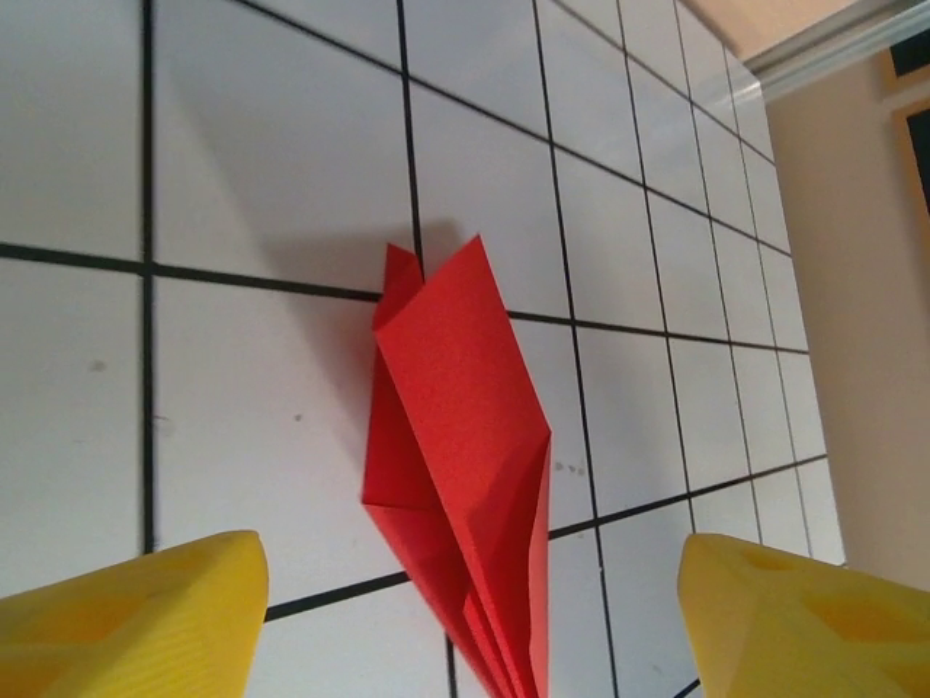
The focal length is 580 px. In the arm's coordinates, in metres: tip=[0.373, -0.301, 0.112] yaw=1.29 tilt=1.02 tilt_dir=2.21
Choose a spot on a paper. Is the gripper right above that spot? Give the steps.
Paper: at (458, 422)
Going straight down, the gripper lands at: (224, 542)
Error right in the image ≈ 0.065 m
Error up in the image ≈ 0.038 m
Image right, in the arm's axes = (cos(yaw), sin(yaw)) = (cos(1.29), sin(1.29)) = (0.277, 0.961)
Image up, in the arm's axes = (-sin(yaw), cos(yaw)) = (-0.961, 0.277)
Move = error right · image right + error up · image up = 0.065 · (0.277, 0.961) + 0.038 · (-0.961, 0.277) = (-0.019, 0.073) m
Goal = tip + move = (0.373, -0.301) + (-0.019, 0.073) = (0.354, -0.228) m
Distance to move = √((-0.019)² + 0.073²) = 0.075 m
Lined up (within 0.02 m)? 0.075 ≥ 0.02, so no
